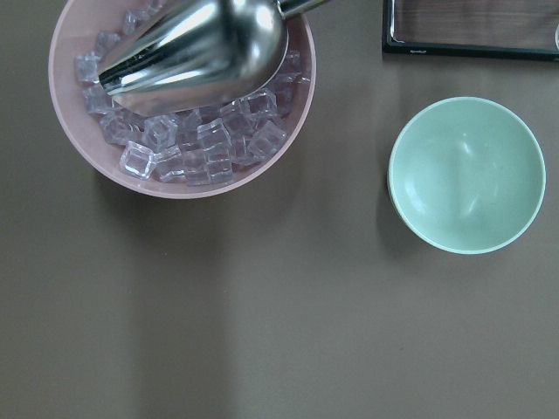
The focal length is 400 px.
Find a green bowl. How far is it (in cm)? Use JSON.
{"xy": [466, 168], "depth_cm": 39.0}
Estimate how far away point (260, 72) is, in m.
0.302
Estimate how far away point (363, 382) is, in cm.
38.6
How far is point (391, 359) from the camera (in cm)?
38.8
